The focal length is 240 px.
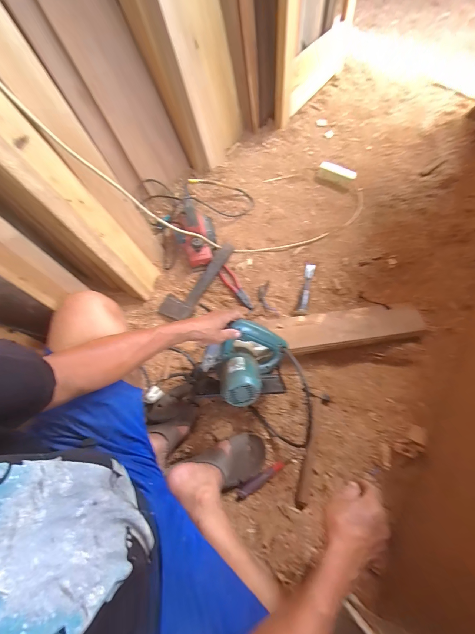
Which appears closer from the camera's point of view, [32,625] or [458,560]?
[32,625]

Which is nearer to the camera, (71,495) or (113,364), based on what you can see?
(71,495)

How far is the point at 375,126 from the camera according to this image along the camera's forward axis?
1.37 m

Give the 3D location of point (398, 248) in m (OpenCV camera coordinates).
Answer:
(0.654, -0.277, 0.989)

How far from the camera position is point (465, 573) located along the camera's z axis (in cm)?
46.0

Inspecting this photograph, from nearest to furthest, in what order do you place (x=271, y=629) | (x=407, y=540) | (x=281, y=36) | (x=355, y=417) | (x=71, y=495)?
(x=71, y=495) < (x=271, y=629) < (x=407, y=540) < (x=355, y=417) < (x=281, y=36)

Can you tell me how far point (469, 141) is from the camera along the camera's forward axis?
124.2 cm

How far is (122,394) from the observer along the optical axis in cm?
45.9

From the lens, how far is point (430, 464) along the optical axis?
611 millimetres

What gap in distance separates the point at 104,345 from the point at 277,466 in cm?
52.9

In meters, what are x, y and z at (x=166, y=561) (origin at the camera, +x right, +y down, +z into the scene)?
(-0.114, 0.394, 0.393)

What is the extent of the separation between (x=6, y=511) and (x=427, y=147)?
1.92m

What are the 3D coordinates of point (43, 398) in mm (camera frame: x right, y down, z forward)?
(-260, 108, 327)

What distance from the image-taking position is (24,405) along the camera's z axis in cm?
30.3

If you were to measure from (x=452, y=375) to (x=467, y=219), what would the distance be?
2.417ft

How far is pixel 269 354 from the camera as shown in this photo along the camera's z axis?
686 millimetres

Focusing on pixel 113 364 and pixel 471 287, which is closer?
pixel 113 364

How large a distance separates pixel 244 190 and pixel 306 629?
120.5 centimetres

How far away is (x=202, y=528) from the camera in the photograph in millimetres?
473

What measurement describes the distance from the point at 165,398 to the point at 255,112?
1.53m

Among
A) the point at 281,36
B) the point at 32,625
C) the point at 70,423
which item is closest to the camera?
the point at 32,625

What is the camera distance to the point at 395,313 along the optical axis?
2.526 ft

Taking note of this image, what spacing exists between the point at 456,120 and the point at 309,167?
90.2 centimetres
